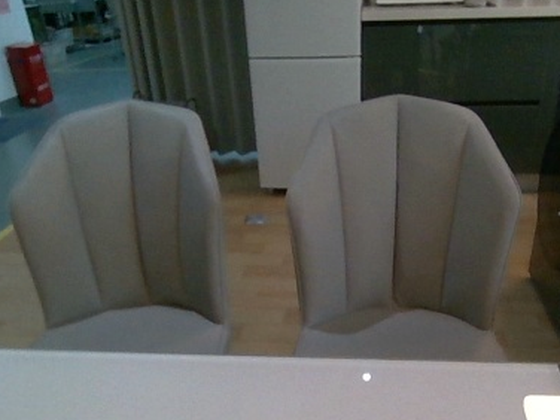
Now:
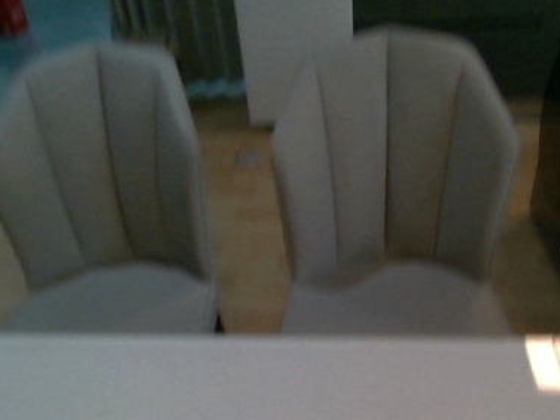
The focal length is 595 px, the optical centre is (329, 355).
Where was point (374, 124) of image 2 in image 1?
[385, 177]
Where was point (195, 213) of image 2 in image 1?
[212, 257]
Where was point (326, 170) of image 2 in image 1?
[339, 219]
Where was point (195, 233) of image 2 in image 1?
[211, 276]
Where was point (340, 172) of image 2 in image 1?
[352, 221]
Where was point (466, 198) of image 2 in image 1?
[471, 248]
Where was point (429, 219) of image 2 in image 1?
[435, 268]
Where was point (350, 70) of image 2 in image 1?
[364, 128]
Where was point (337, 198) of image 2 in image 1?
[348, 246]
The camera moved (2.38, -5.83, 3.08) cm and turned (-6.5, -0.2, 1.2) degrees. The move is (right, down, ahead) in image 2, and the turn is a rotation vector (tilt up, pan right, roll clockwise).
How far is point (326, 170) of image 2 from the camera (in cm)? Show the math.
Same point in image 1: (339, 219)
Lens distortion: small
With the camera's turn undone = (339, 219) rotated by (6.5, 0.2, -1.2) degrees = (338, 146)
Disparity in y = 146 - 170 = -24 px
Pixels from centre = 146 - 355 = -209 px
Depth = (focal length * move down - pixels from centre * move ahead) / disparity = (595 * (-5.83) - (-209) * 3.08) / (-24) = (-3468.85 - (-643.72)) / (-24) = -2825.13 / (-24) = 117.7 cm
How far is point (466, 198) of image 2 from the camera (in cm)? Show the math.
Same point in image 1: (471, 248)
Lens distortion: small
With the camera's turn undone = (471, 248) rotated by (6.5, 0.2, -1.2) degrees = (474, 173)
Disparity in y = 173 - 198 = -25 px
Pixels from centre = 173 - 355 = -182 px
Depth = (focal length * move down - pixels from centre * move ahead) / disparity = (595 * (-5.83) - (-182) * 3.08) / (-25) = (-3468.85 - (-560.56)) / (-25) = -2908.29 / (-25) = 116.3 cm
